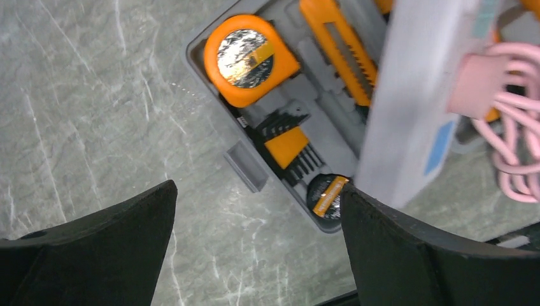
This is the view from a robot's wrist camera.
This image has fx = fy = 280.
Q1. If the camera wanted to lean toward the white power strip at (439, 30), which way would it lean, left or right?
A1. Right

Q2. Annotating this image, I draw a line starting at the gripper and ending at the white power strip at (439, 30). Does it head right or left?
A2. Right

